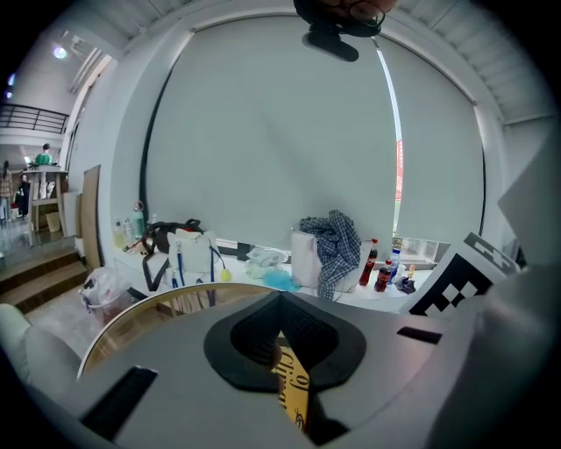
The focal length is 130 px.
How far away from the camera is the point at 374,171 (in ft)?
1.83

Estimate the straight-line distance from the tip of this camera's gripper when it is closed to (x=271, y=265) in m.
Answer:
0.50

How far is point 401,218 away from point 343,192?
401 millimetres

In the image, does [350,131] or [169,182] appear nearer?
[350,131]

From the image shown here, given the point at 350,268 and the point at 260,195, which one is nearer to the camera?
the point at 350,268

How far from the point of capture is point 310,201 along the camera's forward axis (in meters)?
0.62

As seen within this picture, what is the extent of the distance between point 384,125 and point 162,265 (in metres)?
1.41

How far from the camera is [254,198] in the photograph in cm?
64.8

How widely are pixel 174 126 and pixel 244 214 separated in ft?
2.61

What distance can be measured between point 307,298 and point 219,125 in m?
0.87

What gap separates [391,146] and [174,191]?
4.262 feet

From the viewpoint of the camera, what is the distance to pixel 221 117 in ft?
1.95

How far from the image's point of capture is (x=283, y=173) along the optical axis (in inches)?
24.07

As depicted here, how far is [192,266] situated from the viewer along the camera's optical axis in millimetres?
515

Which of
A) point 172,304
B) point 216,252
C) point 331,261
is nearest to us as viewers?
point 172,304

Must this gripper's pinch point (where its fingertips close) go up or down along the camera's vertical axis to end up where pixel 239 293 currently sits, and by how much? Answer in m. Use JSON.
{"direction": "down", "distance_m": 0.198}

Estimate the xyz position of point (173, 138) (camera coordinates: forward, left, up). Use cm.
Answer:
(63.7, 68.1, 57.5)

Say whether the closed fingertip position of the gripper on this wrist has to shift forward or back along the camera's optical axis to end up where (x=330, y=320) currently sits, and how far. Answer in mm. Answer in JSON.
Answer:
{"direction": "back", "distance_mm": 49}

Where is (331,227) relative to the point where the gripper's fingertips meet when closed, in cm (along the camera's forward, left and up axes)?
(39.8, -20.6, 4.6)

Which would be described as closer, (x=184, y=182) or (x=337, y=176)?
(x=337, y=176)

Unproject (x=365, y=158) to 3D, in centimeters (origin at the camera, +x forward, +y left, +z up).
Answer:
(55.5, -44.2, 34.1)

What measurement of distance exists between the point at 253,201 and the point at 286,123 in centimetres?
43.5

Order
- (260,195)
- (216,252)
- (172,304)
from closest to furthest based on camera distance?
(172,304) → (216,252) → (260,195)

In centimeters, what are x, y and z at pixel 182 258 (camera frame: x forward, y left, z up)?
(50.4, 42.1, -14.4)

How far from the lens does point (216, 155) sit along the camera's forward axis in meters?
0.63

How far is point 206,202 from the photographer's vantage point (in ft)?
2.24

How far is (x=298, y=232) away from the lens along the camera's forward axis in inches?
21.94
